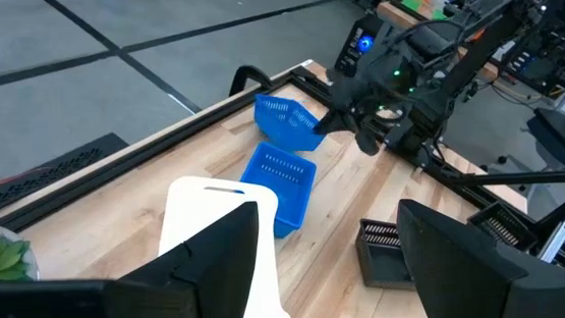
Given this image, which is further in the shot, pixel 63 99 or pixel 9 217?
pixel 63 99

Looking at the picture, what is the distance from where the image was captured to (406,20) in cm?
188.6

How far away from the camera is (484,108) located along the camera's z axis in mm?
3357

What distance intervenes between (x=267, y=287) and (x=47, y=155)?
1447 millimetres

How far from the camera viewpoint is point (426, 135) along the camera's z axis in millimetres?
800

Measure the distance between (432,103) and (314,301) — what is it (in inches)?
20.07

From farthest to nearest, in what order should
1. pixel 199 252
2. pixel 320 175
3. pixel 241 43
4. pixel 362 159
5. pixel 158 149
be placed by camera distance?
pixel 241 43
pixel 362 159
pixel 320 175
pixel 158 149
pixel 199 252

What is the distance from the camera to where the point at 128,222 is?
1.605ft

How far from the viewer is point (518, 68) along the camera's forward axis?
214.1cm

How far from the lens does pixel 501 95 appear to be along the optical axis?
3754 mm

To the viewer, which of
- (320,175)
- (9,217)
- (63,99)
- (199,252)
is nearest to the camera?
(199,252)

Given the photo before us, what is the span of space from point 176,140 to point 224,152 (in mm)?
91

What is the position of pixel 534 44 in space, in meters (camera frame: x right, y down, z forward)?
(1.868, -0.848, 2.327)

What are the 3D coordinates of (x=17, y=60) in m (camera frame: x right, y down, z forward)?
(-1.386, -0.515, 1.774)

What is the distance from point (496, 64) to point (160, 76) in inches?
80.03

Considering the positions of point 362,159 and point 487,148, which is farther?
point 487,148

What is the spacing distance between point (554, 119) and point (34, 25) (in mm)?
3641

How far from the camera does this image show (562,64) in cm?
228.2

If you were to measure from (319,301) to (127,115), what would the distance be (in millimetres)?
1585

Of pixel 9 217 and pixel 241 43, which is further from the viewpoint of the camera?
pixel 241 43

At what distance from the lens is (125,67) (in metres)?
2.017

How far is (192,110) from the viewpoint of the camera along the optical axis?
1954mm

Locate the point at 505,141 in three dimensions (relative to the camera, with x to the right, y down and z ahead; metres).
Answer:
(2.081, -0.166, 2.959)
